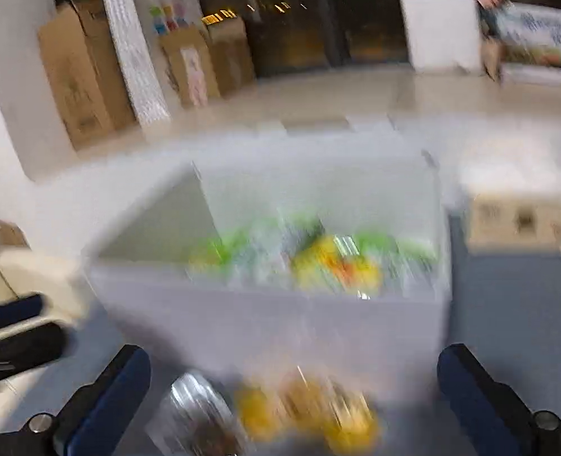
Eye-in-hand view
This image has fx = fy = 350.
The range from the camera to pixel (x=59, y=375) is 30.8 centimeters.
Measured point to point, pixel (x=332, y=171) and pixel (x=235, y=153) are 18.7 centimeters apart.
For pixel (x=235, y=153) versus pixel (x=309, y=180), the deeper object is pixel (x=235, y=153).
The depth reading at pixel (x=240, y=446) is 21.7 centimeters.
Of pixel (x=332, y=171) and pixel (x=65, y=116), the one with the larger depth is pixel (x=65, y=116).
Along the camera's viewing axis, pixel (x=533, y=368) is 20.3 centimeters out.
